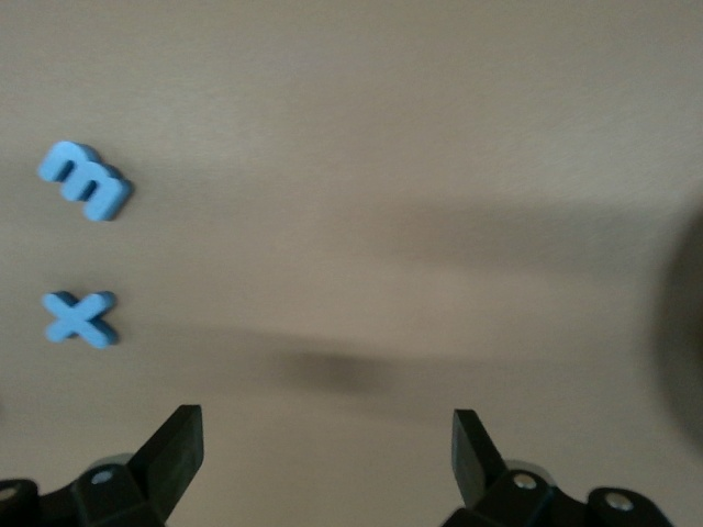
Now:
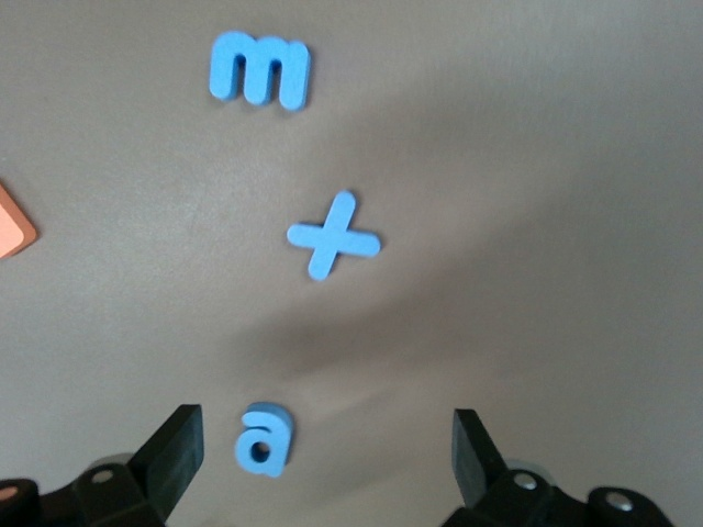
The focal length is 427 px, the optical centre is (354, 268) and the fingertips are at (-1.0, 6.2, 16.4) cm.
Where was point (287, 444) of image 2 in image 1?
out of view
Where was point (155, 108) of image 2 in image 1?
out of view
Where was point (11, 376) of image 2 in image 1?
out of view
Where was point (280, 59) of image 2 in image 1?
[100, 183]
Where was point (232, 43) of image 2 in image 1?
[68, 150]
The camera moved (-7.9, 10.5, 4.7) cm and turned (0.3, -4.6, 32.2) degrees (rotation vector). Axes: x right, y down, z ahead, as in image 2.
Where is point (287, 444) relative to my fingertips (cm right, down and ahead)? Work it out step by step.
Match in image 1: out of view, so can't triangulate
Depth ≈ 19.7 cm
Right of the camera = (x - centre x) * depth / focal length = (287 - 354) * 19.7 / 427 = -3.1 cm
Down from the camera = (y - centre y) * depth / focal length = (444 - 268) * 19.7 / 427 = 8.1 cm
From the fingertips = (right, down, depth) - fingertips = (-3.1, 8.1, 19.7) - (-1.0, 6.2, 16.4) = (-2.1, 1.9, 3.3) cm
Would closing now pinch that exact spot? no
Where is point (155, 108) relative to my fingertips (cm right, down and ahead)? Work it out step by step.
Match in image 1: out of view, so can't triangulate
Depth ≈ 17.2 cm
Right of the camera = (x - centre x) * depth / focal length = (155 - 354) * 17.2 / 427 = -8.0 cm
Down from the camera = (y - centre y) * depth / focal length = (108 - 268) * 17.2 / 427 = -6.4 cm
From the fingertips = (right, down, depth) - fingertips = (-8.0, -6.4, 17.2) - (-1.0, 6.2, 16.4) = (-7.0, -12.6, 0.8) cm
Would closing now pinch that exact spot? no
